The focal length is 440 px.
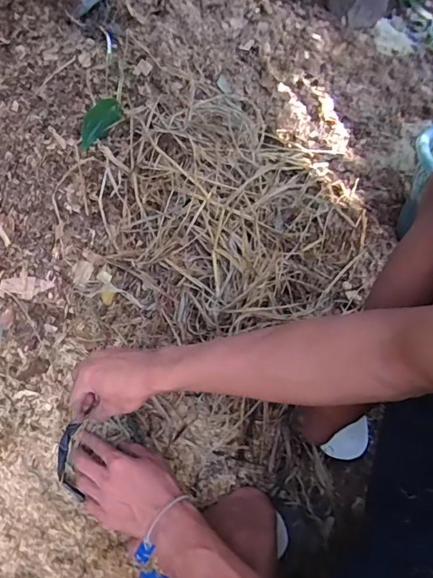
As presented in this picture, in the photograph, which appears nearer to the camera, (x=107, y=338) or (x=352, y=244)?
(x=107, y=338)

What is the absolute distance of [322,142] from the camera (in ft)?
3.17

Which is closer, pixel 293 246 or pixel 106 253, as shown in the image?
pixel 106 253

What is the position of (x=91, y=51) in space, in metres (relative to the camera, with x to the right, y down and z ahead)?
(-0.201, -0.380, 0.662)

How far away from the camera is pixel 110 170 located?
62.8cm

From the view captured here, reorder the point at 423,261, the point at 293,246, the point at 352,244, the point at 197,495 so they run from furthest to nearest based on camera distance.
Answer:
the point at 352,244 > the point at 293,246 > the point at 197,495 > the point at 423,261

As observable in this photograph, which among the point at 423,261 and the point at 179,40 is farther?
the point at 179,40

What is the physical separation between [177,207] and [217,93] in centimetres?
24.3

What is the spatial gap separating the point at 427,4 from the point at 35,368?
2647 millimetres

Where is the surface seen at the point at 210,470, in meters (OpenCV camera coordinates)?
(-0.013, 0.256, 0.638)

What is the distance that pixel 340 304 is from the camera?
0.78 meters

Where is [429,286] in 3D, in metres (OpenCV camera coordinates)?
(0.203, -0.003, 0.462)

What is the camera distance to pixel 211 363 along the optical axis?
48.3 centimetres

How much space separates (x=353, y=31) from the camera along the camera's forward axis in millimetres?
1389

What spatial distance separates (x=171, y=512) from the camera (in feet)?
1.58

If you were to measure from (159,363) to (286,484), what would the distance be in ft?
0.99

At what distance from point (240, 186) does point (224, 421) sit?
35.9 centimetres

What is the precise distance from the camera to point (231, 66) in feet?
2.61

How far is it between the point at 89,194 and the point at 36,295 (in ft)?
0.55

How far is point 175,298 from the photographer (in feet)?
2.18

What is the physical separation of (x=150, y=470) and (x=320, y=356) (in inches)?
9.36

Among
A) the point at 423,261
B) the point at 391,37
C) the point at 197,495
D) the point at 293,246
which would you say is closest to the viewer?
the point at 423,261

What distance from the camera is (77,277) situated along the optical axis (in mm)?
640
